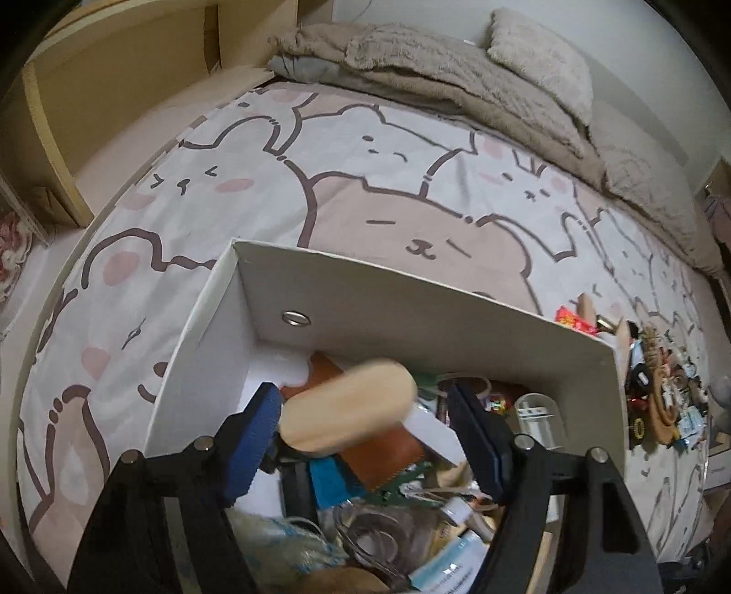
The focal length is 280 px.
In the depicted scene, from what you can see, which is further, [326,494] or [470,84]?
[470,84]

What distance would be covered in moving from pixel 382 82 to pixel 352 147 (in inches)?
11.13

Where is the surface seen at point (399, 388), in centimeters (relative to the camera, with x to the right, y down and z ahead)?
(2.3, 4.7, 16.9)

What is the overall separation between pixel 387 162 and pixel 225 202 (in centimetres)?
23.9

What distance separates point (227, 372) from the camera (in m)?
0.153

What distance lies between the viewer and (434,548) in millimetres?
131

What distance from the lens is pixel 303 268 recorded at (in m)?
0.134

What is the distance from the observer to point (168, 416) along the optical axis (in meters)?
0.086

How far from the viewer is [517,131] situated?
0.501 meters

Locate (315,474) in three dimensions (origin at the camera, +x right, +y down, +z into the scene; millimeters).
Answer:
(-31, 107, 161)

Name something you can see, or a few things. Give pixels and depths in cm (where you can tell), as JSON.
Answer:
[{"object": "beige blanket", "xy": [457, 73]}, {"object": "pillow", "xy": [543, 60]}, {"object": "white box", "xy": [411, 293], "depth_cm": 13.9}, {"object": "cartoon-bear bedsheet", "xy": [389, 183], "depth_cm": 35.2}]

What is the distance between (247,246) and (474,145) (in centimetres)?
53.0

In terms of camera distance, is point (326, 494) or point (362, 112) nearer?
point (326, 494)

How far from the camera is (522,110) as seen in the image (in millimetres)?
473

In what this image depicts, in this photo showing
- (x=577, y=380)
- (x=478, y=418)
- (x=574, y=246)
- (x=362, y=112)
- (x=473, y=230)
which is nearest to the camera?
(x=478, y=418)

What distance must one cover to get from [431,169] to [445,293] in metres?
0.342

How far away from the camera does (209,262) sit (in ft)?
0.762

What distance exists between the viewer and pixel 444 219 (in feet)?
1.124
